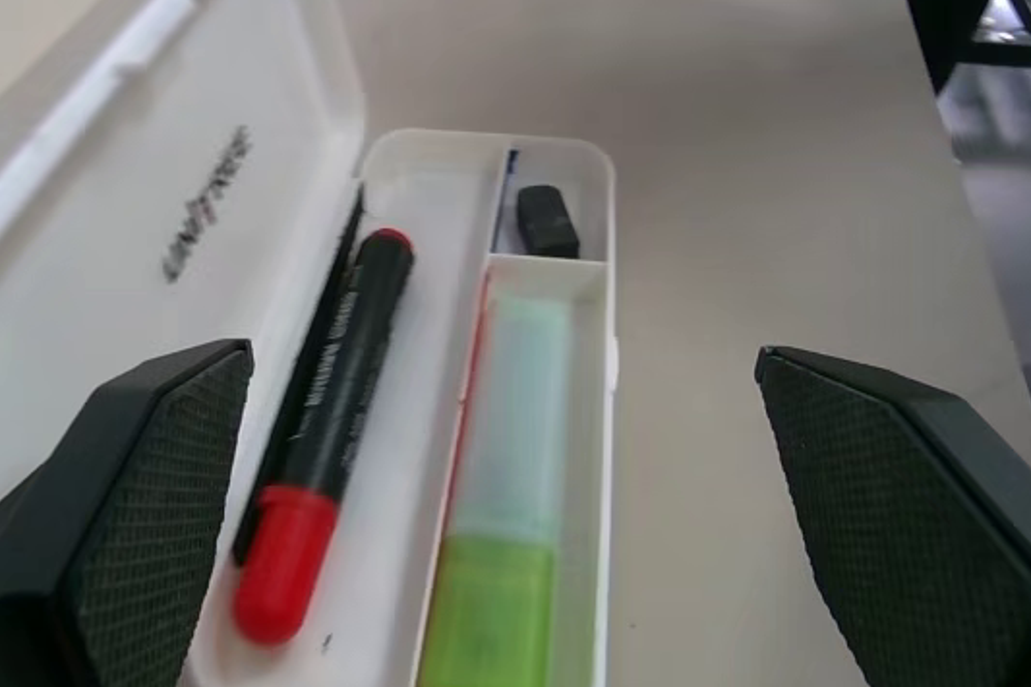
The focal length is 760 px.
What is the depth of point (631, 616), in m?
0.152
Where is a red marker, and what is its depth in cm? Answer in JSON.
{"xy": [322, 413], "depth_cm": 17.1}
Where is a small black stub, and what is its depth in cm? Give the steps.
Location: (548, 223)
Edge pixels: (517, 221), (571, 221)
Apparent size = 571 - 517 = 54 px
Physical size ≈ 1.6 cm
Depth = focal length * physical size / apparent size = 760 * 1.6 / 54 = 22.5 cm
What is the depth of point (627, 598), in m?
0.154
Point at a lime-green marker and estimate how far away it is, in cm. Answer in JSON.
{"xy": [503, 573], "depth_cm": 15.0}
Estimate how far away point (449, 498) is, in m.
0.164
